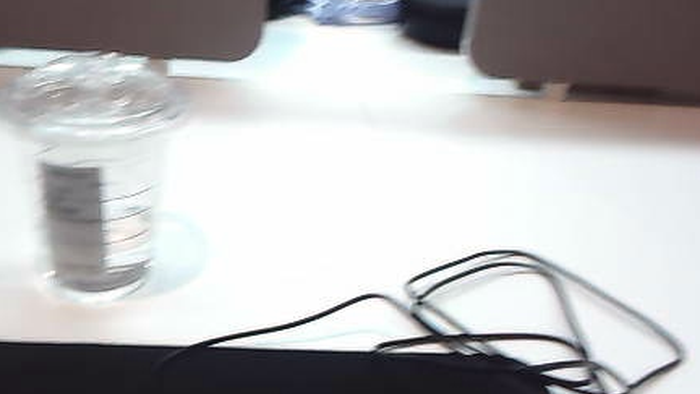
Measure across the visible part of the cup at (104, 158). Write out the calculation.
Real span ≈ 12.8 cm
Opposite edges: (74, 55), (140, 282)
Apparent span = √((140 − 74)² + (282 − 55)²) = 236 px
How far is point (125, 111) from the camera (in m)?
0.360
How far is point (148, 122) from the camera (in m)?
0.356
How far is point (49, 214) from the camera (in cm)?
36.8
